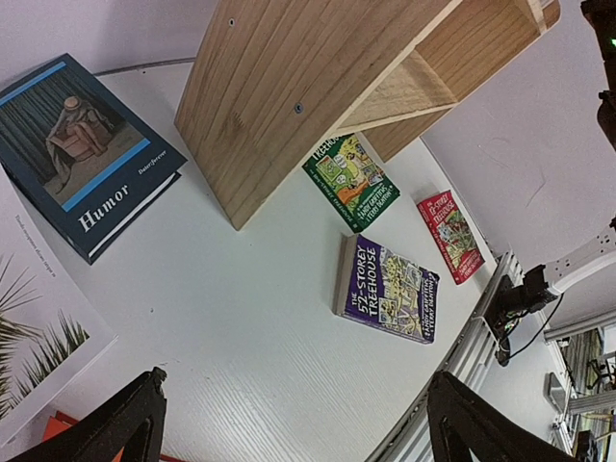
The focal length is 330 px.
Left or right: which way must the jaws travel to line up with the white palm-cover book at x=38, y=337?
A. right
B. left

B

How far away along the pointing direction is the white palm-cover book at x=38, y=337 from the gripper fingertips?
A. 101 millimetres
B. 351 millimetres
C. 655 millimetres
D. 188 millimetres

A

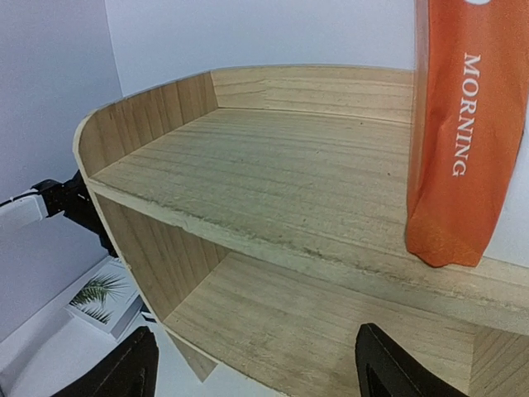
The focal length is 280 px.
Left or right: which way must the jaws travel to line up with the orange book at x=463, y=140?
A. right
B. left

A

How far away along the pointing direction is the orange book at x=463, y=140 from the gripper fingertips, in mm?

15 millimetres.

